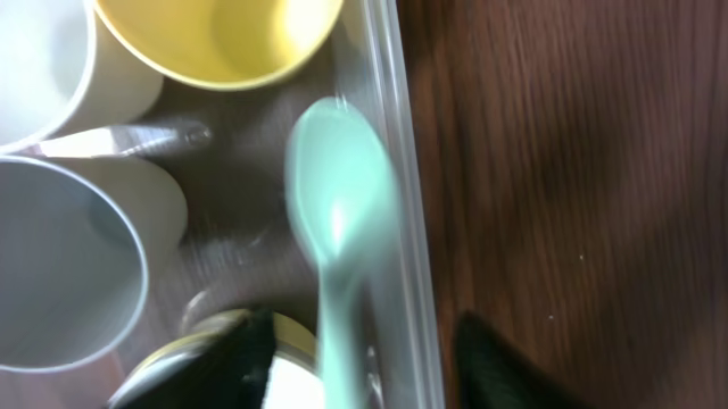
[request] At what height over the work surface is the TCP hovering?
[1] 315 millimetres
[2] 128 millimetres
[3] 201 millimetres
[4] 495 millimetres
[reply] 2
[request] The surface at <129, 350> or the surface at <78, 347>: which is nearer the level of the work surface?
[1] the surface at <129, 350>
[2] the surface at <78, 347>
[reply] 1
